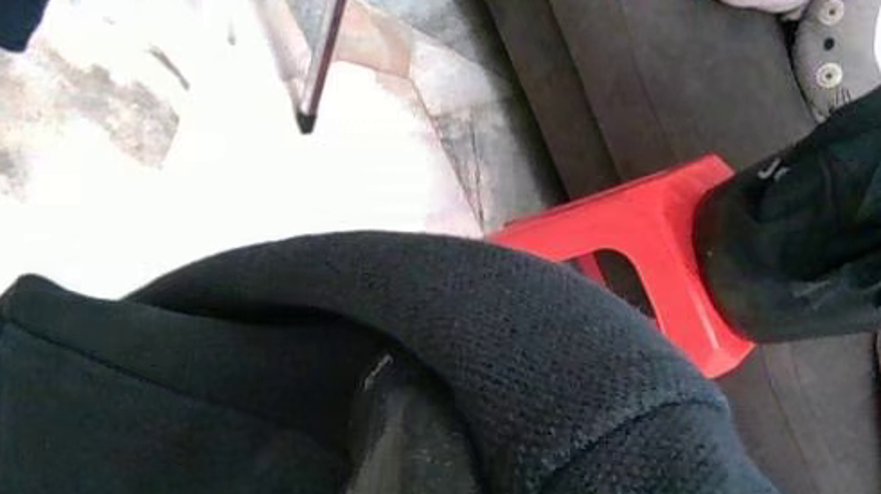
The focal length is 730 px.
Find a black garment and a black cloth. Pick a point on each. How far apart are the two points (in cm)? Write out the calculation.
Black garment: at (860, 230), depth ≈ 72.6 cm
Black cloth: at (99, 482), depth ≈ 12.8 cm
Offset across the image ≈ 49.6 cm
Depth offset = 72.6 − 12.8 = 59.8 cm
Distance = √(offset across the image² + depth offset²) = √(49.6² + 59.8²) = 77.7 cm
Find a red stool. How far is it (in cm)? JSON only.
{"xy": [639, 220], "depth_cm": 90.7}
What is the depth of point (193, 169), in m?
0.928
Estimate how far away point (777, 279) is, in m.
0.793
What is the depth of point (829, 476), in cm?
115.6
